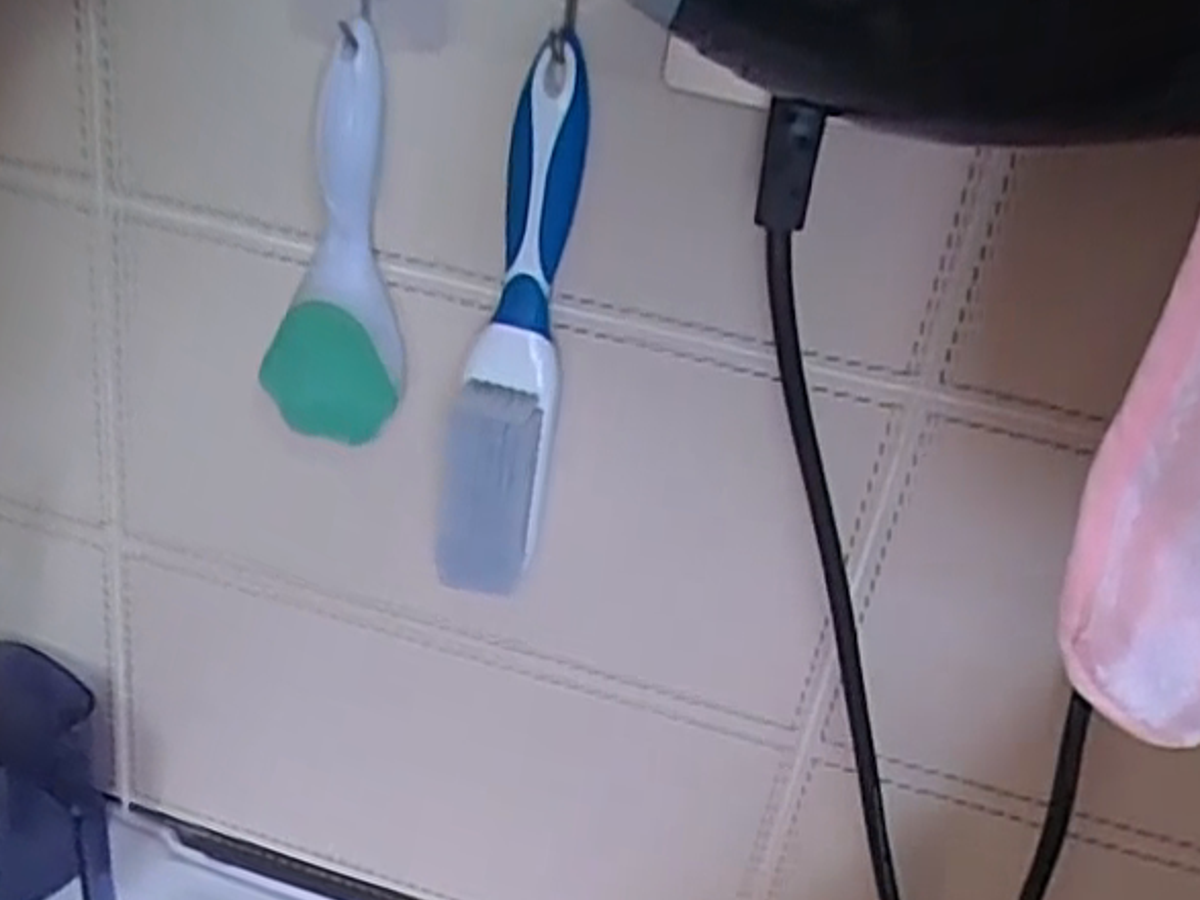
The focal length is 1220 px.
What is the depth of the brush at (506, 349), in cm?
40.8
